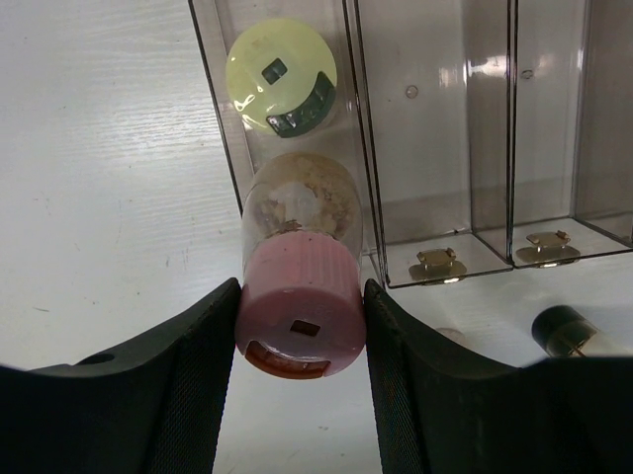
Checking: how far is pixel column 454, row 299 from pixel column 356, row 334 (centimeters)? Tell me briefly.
The Euclidean distance from pixel column 454, row 299 to pixel column 356, row 334 measures 21.5 centimeters.
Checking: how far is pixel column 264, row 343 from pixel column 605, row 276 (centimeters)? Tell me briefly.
The Euclidean distance from pixel column 264, row 343 to pixel column 605, row 276 measures 31.7 centimeters.
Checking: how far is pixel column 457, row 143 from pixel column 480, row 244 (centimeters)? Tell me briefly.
The Euclidean distance from pixel column 457, row 143 to pixel column 480, row 244 measures 7.7 centimeters.
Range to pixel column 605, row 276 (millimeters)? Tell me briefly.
The range from the camera to pixel column 605, row 276 is 318 millimeters.
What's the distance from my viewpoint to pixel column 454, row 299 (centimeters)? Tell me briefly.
Looking through the camera, pixel column 454, row 299 is about 32.2 centimeters away.
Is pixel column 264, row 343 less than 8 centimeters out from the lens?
Nope.
